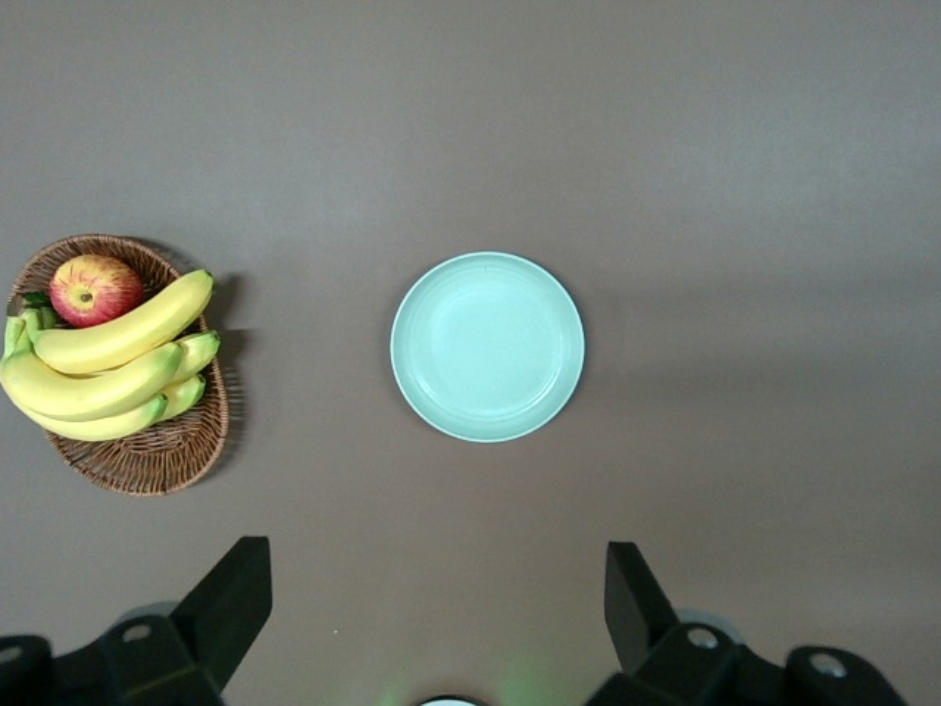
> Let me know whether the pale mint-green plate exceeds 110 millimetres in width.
Yes
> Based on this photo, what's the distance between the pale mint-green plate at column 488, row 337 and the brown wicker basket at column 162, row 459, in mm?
384 millimetres
